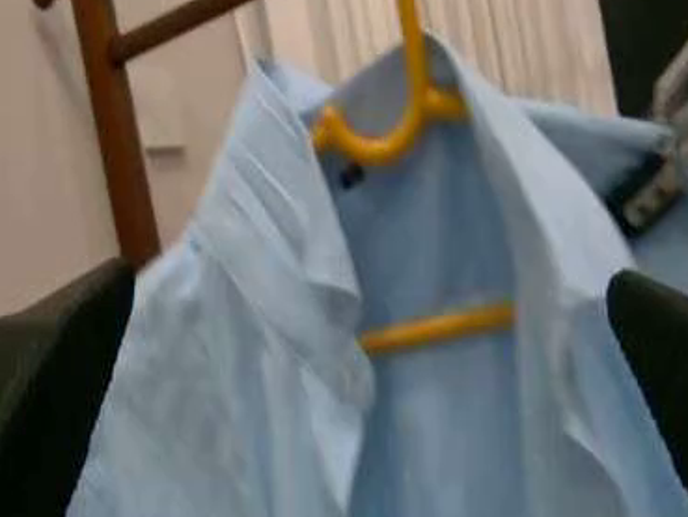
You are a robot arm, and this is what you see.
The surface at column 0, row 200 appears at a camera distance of 667 millimeters.
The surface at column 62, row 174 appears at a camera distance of 744 millimeters.
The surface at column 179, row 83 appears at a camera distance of 1015 millimeters.
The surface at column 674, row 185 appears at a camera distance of 321 millimeters.
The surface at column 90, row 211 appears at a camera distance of 772 millimeters.
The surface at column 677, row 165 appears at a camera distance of 314 millimeters.
